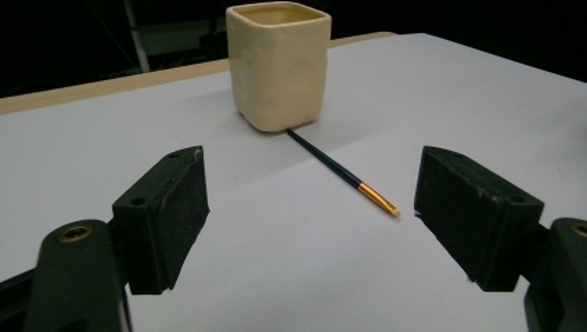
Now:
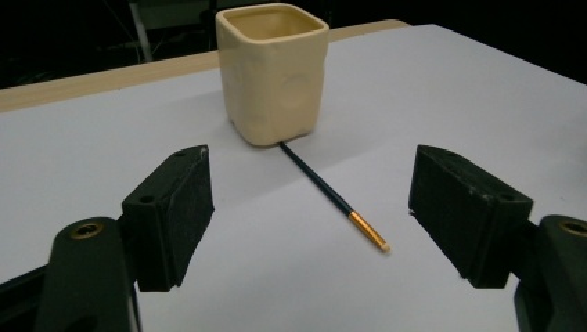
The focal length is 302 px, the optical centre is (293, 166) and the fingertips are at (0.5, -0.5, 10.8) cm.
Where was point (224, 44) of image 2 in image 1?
[235, 36]
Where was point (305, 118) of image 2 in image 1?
[310, 104]
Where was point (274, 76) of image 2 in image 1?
[282, 60]
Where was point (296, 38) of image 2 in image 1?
[302, 23]
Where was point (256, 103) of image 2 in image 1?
[266, 87]
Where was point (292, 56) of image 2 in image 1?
[299, 40]
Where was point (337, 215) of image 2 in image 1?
[345, 189]
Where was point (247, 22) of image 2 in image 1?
[254, 18]
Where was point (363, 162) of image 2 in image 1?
[368, 144]
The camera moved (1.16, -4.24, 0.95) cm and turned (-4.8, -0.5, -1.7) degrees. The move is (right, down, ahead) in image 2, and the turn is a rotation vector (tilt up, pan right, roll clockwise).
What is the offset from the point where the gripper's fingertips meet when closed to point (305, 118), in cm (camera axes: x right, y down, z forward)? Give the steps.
In image 1: (310, 104)
Lens distortion: small
With the camera's turn undone = (310, 104) rotated by (4.8, 0.5, 1.7) degrees = (315, 78)
Disparity in y = 78 - 118 = -40 px
Pixels from centre = 78 - 166 = -88 px
Depth = (focal length · move down - pixels from centre · move ahead) / disparity = (302 · (-4.24) - (-88) · 0.95) / (-40) = (-1280.48 - (-83.6)) / (-40) = -1196.88 / (-40) = 29.9 cm
Right of the camera = (x - centre x) · depth / focal length = (305 - 293) · 29.9 / 302 = 1.2 cm
Down from the camera = (y - centre y) · depth / focal length = (118 - 166) · 29.9 / 302 = -4.8 cm
From the fingertips = (right, down, depth) - fingertips = (1.2, -4.8, 29.9) - (0.5, -0.5, 10.8) = (0.7, -4.3, 19.1) cm
Between the fingers? no
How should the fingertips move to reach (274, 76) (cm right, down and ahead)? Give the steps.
In image 1: (282, 60)
Lens distortion: small
With the camera's turn undone = (282, 60) rotated by (4.8, 0.5, 1.7) degrees = (288, 30)
Disparity in y = 30 - 76 = -46 px
Pixels from centre = 30 - 166 = -136 px
Depth = (focal length · move down - pixels from centre · move ahead) / disparity = (302 · (-4.24) - (-136) · 0.95) / (-46) = (-1280.48 - (-129.2)) / (-46) = -1151.28 / (-46) = 25.0 cm
Right of the camera = (x - centre x) · depth / focal length = (274 - 293) · 25.0 / 302 = -1.6 cm
Down from the camera = (y - centre y) · depth / focal length = (76 - 166) · 25.0 / 302 = -7.5 cm
From the fingertips = (right, down, depth) - fingertips = (-1.6, -7.5, 25.0) - (0.5, -0.5, 10.8) = (-2.1, -7.0, 14.2) cm
Between the fingers? no
